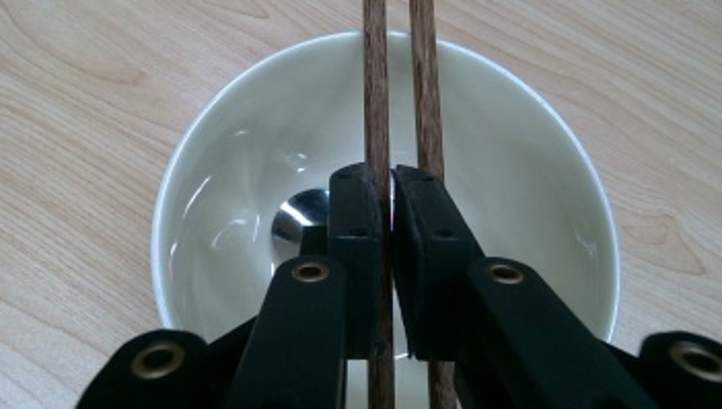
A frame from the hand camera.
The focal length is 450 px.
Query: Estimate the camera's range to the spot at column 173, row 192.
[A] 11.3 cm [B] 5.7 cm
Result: A
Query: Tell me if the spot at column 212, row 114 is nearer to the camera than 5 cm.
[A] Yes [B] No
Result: B
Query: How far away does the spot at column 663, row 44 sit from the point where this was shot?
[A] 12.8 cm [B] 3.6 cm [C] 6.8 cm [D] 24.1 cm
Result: D
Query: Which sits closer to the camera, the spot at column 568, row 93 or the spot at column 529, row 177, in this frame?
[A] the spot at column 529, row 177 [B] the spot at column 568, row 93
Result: A
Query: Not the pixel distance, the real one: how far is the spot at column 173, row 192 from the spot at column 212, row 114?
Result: 2.4 cm
